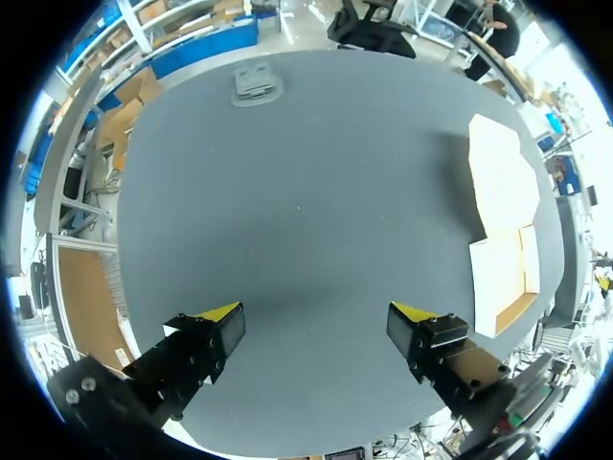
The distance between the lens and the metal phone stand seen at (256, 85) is 225 mm.
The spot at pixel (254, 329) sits 204 mm from the camera.
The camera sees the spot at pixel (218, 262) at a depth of 210 mm.
